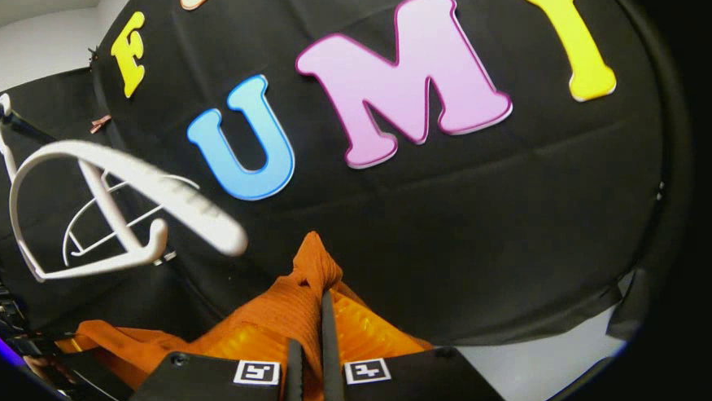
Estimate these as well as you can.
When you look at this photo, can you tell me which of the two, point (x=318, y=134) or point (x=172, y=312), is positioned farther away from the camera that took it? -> point (x=172, y=312)
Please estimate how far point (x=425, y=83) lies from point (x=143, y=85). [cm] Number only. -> 82
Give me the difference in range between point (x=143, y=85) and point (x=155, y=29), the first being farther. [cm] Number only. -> 11
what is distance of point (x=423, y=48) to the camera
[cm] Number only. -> 37
